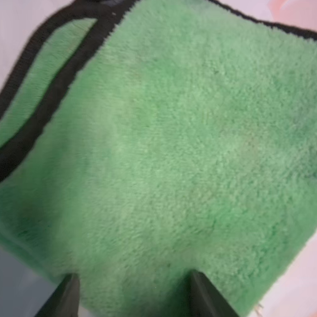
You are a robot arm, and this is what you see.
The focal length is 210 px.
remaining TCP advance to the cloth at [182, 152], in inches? The cloth at [182, 152] is 1.1 in ahead.
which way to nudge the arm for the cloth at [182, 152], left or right I'd say right.
